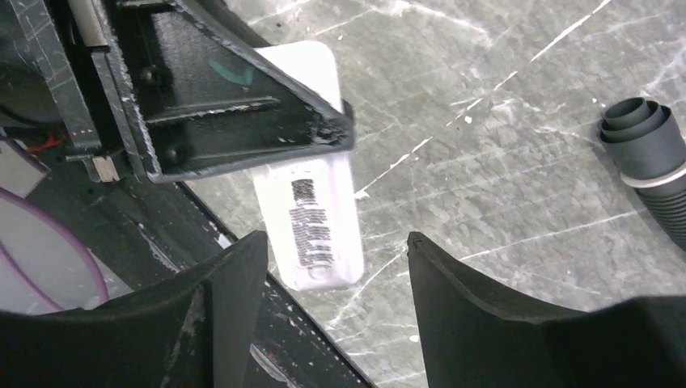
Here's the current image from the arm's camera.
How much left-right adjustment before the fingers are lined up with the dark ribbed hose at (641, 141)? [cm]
Right 25.1 cm.
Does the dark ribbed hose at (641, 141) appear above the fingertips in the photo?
Yes.
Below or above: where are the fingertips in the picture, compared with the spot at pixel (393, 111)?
Below.
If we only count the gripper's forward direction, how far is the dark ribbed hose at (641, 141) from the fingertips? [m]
0.140 m.
